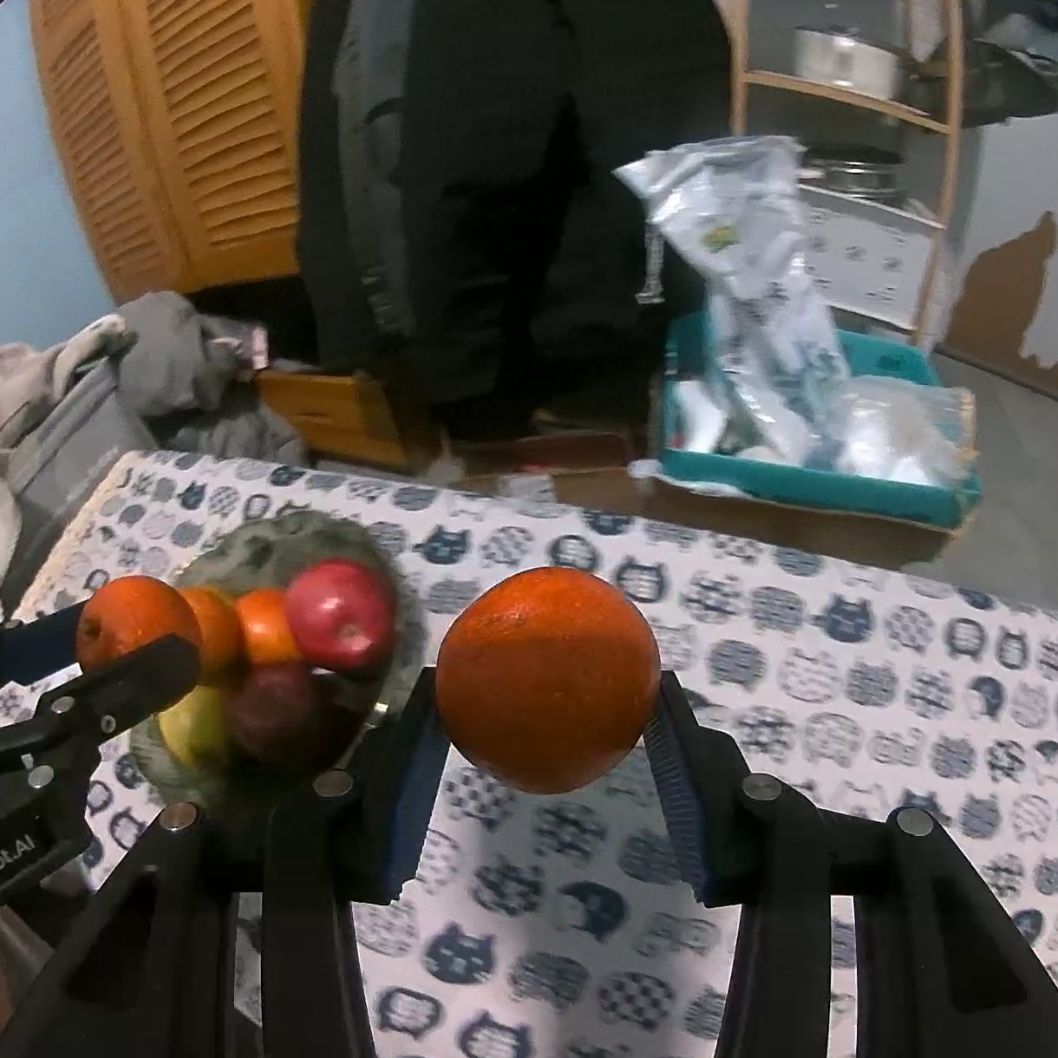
Now find how far the bowl at (267, 551) is from the orange at (547, 677). Use inches. Leave out the unit.
16.1
Now find how far the teal box at (942, 509) is from the apple at (340, 606). Use inches. Leave out the unit.
21.3
What gripper opening do I need for the orange at (547, 677)? Use inches. Leave out the unit.
1.7
What is the depth value of the teal box? Use inches. Leave out the unit.
17.0
Which one is more distant from the lens: the bowl or the orange at (547, 677)?
bowl
Please report the distance between the lens and the apple at (340, 606). Use inches. Leave out the unit.
11.7
